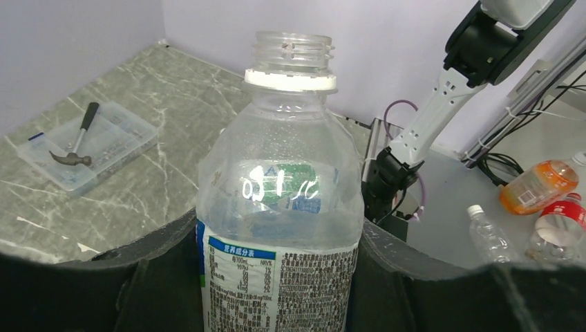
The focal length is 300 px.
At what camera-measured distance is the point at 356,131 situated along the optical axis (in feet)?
2.809

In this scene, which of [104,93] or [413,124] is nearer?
[413,124]

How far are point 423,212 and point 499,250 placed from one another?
0.168 metres

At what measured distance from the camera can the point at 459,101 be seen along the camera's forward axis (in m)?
0.469

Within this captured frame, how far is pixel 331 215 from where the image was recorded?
0.299 feet

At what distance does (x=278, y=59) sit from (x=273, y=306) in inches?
2.93

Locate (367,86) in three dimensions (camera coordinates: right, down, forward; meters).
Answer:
(0.215, -0.232, 0.852)

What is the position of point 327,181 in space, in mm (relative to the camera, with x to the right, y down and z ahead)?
(11, 4, 92)

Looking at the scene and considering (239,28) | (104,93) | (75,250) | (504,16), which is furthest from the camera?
(239,28)

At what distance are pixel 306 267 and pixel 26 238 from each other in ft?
1.913

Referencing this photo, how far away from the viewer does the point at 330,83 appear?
0.310ft

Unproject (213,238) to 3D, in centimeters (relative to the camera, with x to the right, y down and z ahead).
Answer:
(-2.4, 2.1, 9.0)

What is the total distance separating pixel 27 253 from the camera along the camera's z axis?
0.460m

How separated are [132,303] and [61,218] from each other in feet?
1.892

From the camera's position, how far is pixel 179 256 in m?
0.086

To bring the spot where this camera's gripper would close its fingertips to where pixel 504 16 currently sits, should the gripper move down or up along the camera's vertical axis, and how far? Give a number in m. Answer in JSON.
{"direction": "up", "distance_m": 0.200}

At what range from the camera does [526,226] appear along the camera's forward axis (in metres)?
0.760

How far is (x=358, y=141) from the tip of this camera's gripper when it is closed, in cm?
71.1

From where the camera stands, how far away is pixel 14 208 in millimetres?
498

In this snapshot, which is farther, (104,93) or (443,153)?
(443,153)

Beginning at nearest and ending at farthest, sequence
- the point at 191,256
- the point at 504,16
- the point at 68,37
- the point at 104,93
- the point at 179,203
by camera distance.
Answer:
1. the point at 191,256
2. the point at 504,16
3. the point at 179,203
4. the point at 68,37
5. the point at 104,93

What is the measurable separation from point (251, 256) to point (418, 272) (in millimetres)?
45

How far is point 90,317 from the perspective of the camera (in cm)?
5.3

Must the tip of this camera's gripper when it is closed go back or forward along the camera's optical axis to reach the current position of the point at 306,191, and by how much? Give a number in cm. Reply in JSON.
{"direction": "back", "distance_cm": 6.1}

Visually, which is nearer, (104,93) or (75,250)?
(75,250)

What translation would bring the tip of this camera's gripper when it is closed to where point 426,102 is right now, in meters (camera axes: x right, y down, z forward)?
(0.238, -0.130, 0.362)

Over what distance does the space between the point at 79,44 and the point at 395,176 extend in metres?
0.752
